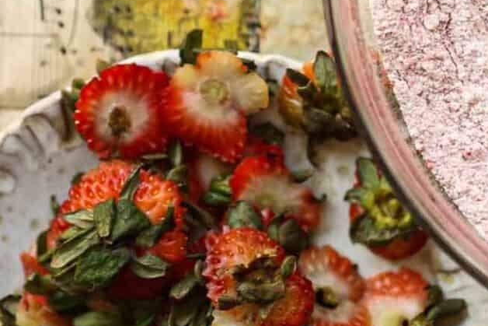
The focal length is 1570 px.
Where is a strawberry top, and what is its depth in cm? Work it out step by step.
Location: (123, 112)
Edge pixels: (106, 157), (138, 65)
Size in pixels = √((138 - 106)² + (157 - 65)²) = 97 px
Physical size ≈ 3.1 cm
Depth = focal length · physical size / size in pixels = 1570 · 3.1 / 97 = 50.2 cm
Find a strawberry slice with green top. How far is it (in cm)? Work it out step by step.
Location: (117, 232)
Edge pixels: (57, 278), (177, 187)
Size in pixels = √((177 - 57)² + (278 - 187)²) = 151 px
Physical size ≈ 4.6 cm
Depth = focal length · physical size / size in pixels = 1570 · 4.6 / 151 = 47.8 cm
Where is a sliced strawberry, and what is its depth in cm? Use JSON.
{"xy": [254, 311], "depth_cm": 47.6}
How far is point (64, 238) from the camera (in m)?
0.481
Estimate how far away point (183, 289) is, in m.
0.482
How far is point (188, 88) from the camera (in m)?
0.496
